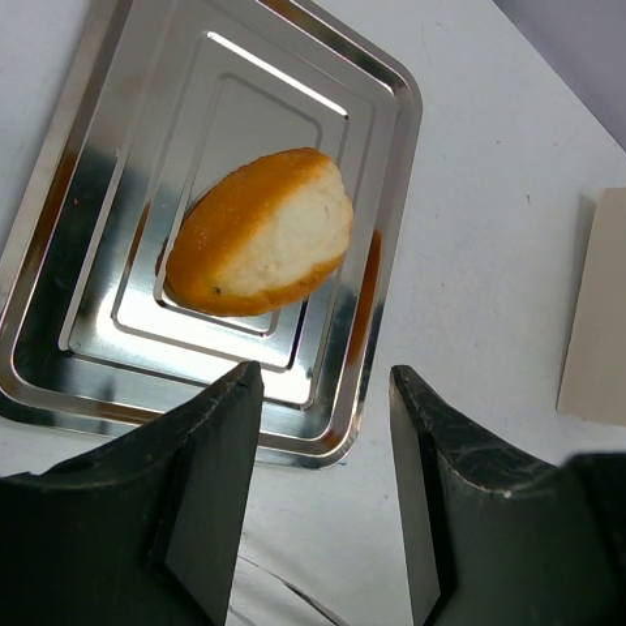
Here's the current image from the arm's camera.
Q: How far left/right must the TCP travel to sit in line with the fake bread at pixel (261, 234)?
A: 45 mm left
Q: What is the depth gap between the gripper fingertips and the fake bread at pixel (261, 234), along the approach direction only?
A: 156 mm
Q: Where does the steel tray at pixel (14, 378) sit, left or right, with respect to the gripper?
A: left
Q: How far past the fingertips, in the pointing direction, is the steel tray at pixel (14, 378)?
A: 71 mm
